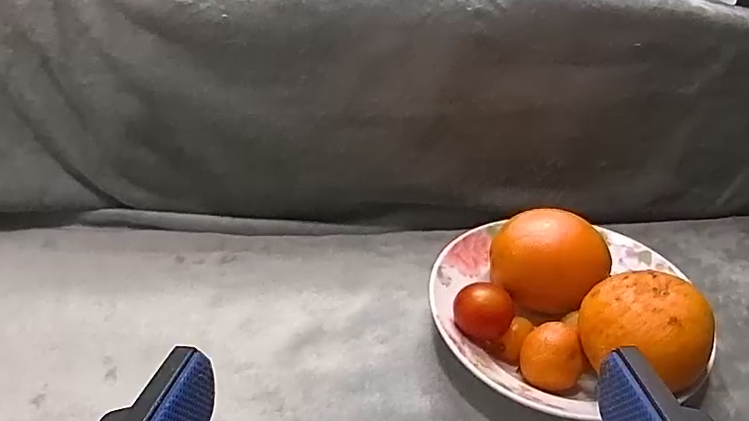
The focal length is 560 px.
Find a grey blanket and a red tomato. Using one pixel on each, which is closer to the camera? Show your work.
Grey blanket: pixel (389, 82), depth: about 36.6 cm
Red tomato: pixel (480, 309), depth: about 29.4 cm
Depths: 29.4 < 36.6
Closer to the camera: red tomato
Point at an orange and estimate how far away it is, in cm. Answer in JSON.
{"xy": [657, 313], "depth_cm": 25.0}
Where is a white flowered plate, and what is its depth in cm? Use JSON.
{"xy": [460, 263], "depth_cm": 35.3}
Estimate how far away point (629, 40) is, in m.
0.387
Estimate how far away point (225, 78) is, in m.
0.350
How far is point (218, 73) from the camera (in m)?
0.347
